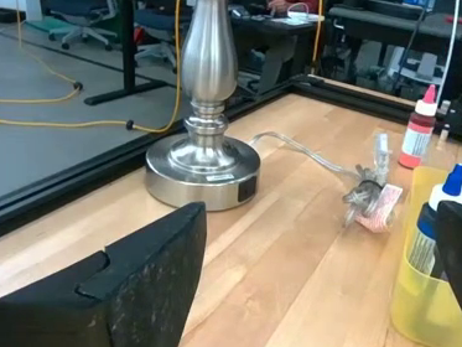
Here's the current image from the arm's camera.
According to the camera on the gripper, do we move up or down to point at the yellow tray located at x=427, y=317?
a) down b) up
a) down
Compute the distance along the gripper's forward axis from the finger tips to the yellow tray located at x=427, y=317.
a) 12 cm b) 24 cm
a) 12 cm
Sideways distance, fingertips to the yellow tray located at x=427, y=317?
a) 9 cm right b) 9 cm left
a) 9 cm right
